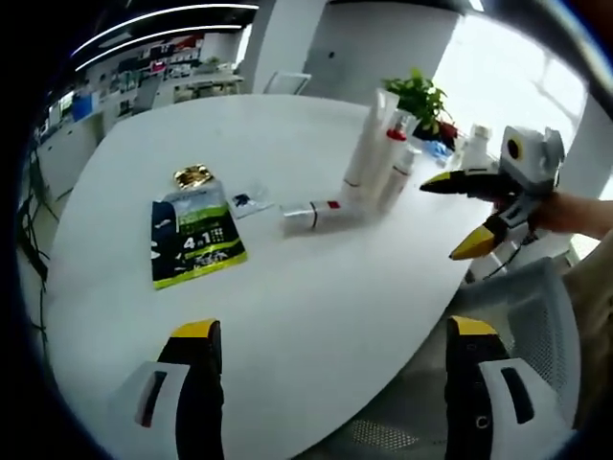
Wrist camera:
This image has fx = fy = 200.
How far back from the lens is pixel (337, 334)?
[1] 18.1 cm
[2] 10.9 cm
[1] 18.1 cm

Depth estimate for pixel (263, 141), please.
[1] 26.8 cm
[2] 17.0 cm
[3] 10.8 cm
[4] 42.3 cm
[4] 42.3 cm

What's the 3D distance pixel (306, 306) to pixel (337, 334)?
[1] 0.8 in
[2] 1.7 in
[2] 1.7 in

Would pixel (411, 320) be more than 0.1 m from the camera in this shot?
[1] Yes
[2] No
[1] Yes

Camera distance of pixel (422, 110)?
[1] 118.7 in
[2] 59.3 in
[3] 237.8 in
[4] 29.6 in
[4] 29.6 in

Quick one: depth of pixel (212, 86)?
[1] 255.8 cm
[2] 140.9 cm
[1] 255.8 cm

